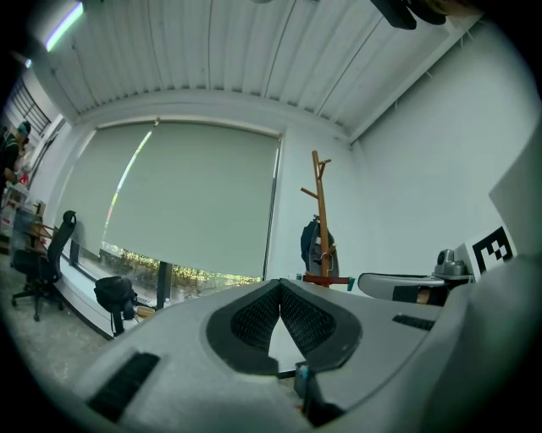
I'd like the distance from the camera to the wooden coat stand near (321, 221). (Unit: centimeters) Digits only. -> 55.7
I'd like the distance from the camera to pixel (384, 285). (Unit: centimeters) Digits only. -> 10.3
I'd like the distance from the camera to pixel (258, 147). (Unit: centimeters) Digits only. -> 138.9
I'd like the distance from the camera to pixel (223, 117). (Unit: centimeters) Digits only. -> 126.3
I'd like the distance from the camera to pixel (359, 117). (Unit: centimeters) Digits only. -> 126.7
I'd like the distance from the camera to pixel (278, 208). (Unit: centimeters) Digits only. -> 105.6
